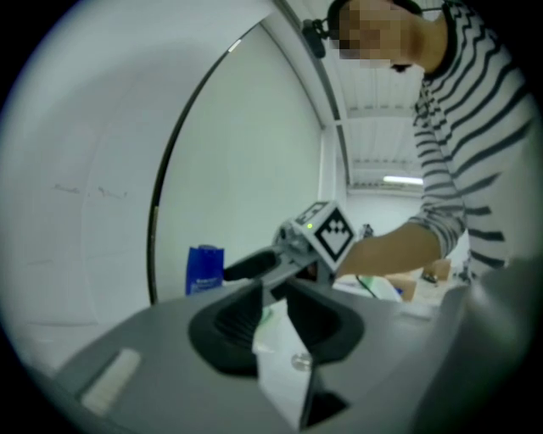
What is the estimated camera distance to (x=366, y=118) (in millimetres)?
1307

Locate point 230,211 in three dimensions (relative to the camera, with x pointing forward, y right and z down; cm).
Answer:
(46.1, -15.9, -2.3)

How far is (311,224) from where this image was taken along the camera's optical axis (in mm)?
150

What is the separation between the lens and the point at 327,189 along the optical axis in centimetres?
150.6

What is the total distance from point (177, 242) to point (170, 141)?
0.919 ft

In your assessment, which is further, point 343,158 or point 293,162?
point 343,158

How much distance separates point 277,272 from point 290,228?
0.245 feet

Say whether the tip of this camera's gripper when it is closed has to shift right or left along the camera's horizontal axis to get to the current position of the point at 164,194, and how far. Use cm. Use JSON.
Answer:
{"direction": "left", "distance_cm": 28.9}

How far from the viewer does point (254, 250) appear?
593 millimetres

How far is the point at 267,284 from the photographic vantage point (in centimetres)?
14.5

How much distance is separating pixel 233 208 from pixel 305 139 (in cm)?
101.4

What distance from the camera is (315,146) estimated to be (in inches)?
53.22

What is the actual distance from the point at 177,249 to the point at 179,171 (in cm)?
21.8

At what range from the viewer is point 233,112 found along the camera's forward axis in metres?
0.410

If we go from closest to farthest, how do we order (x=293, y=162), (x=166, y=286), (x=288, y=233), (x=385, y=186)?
(x=288, y=233)
(x=166, y=286)
(x=293, y=162)
(x=385, y=186)

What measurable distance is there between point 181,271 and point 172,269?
2.7 centimetres

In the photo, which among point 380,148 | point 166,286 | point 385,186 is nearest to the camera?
point 166,286

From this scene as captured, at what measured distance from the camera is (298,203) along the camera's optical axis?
1.008 m

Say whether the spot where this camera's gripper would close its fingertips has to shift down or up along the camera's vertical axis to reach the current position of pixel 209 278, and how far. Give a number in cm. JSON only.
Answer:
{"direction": "down", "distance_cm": 3.3}

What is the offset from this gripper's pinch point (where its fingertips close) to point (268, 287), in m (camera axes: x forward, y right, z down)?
(0.036, -0.014, 0.033)

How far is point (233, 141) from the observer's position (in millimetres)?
436

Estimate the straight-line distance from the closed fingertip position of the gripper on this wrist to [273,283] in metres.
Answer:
0.046

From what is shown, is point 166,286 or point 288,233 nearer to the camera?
point 288,233

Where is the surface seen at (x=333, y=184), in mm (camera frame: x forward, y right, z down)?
(1496, 768, -422)

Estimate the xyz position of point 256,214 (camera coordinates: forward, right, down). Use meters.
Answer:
(0.587, -0.076, -0.013)

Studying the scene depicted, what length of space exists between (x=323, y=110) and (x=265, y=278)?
6.571 feet

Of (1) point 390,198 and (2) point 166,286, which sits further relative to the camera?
(1) point 390,198
